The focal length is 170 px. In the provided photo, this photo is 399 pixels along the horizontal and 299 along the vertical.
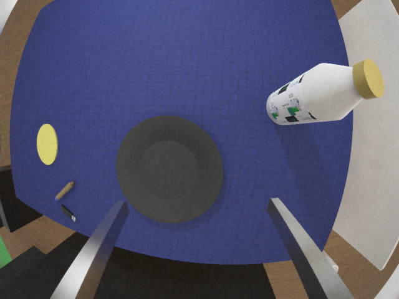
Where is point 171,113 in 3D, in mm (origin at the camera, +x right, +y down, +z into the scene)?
(-44, -57, 256)

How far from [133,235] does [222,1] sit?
499mm

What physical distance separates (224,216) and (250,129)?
0.151m

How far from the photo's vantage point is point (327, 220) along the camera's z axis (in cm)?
25.8

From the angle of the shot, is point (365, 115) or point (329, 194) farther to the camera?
point (365, 115)

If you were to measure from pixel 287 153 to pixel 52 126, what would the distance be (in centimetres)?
49.3

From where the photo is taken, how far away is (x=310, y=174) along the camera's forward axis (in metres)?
0.252

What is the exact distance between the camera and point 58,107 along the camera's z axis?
0.268 m

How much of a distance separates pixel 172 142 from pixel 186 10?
25.5cm

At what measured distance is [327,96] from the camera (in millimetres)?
107

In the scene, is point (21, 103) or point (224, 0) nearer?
point (224, 0)

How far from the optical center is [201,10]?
23.4 cm

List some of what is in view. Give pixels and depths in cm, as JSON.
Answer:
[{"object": "plug", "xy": [68, 212], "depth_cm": 28.1}, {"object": "bottle", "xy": [324, 93], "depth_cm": 10.7}, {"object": "plate", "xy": [170, 169], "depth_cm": 26.1}, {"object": "marker", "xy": [64, 190], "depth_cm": 27.2}, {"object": "coaster", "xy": [47, 144], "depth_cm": 27.3}]

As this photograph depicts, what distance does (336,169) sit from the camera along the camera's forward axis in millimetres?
248

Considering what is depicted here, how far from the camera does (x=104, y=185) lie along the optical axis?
0.276 meters

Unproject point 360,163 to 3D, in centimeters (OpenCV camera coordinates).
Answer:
(46.3, 4.0, 31.4)

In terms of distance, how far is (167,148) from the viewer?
25.8 centimetres

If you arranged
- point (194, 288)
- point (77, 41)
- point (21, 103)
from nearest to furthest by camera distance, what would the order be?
point (77, 41), point (21, 103), point (194, 288)
